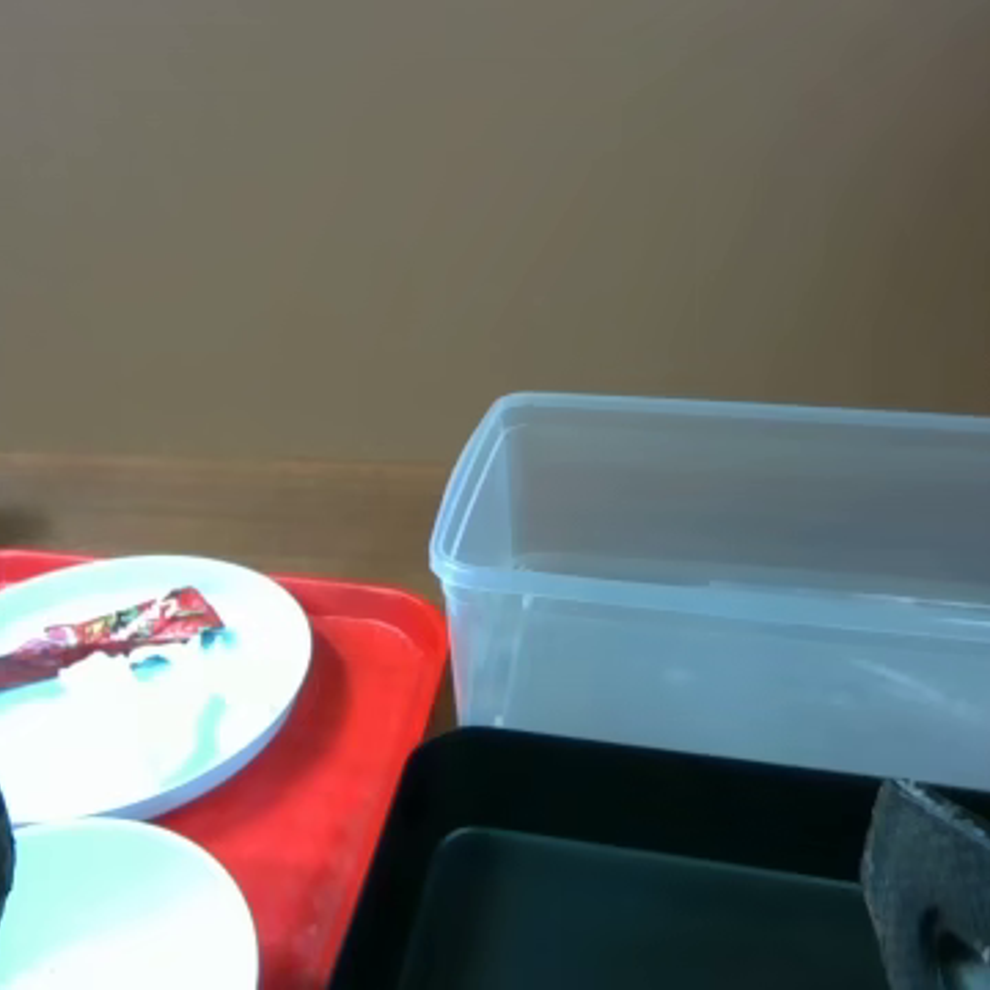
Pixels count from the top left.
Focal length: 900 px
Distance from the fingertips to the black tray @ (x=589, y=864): 25 centimeters.
